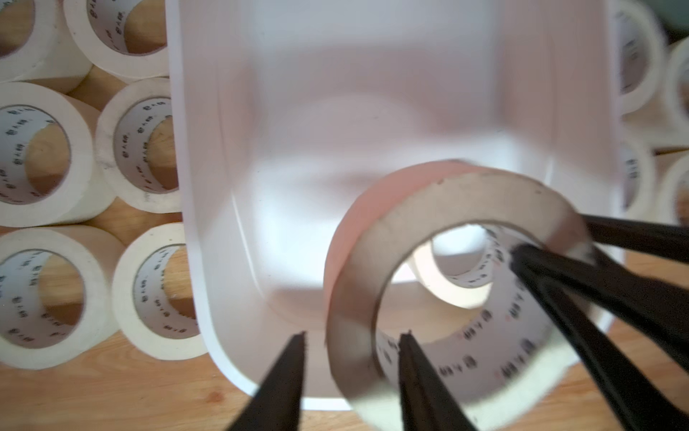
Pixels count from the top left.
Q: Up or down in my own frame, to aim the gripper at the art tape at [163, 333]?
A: down
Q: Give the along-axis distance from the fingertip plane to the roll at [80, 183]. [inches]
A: 5.3
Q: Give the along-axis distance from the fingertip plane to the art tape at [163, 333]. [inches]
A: 3.4
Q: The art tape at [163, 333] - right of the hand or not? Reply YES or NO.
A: NO
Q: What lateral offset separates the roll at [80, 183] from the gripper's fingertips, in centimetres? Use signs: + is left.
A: 23.5
